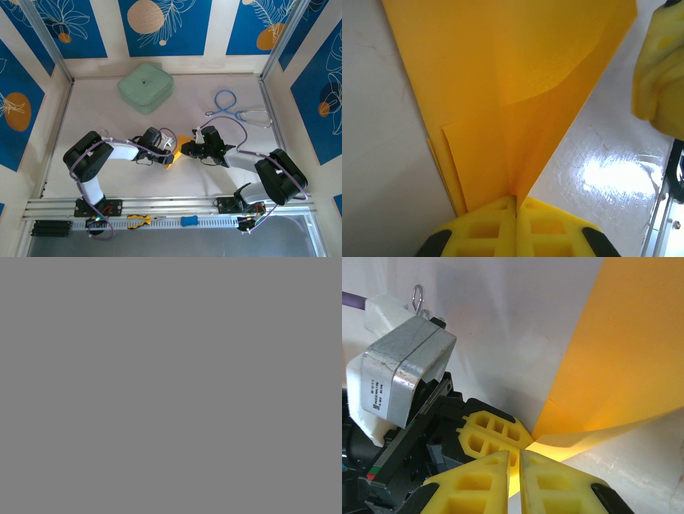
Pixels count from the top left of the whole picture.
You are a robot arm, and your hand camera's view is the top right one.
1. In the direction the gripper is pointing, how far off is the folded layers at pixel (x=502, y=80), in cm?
2.6 cm forward.
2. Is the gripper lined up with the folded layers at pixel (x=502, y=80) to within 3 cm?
no
